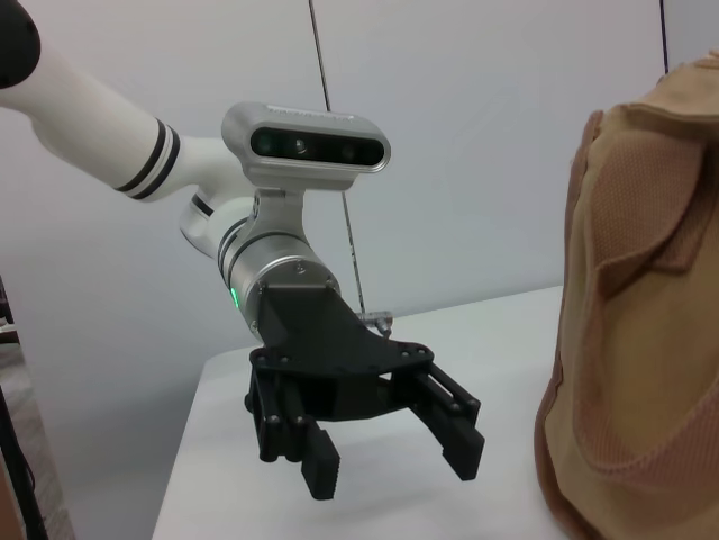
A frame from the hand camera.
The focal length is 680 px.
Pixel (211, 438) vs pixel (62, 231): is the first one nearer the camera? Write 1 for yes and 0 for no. 1
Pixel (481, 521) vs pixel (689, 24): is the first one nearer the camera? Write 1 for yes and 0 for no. 1
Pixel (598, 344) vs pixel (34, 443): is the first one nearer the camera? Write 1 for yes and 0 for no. 1
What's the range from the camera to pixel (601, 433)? roughly 0.314m
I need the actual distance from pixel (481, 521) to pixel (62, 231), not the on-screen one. roughly 0.562m
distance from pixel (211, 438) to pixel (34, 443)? roughly 1.830m
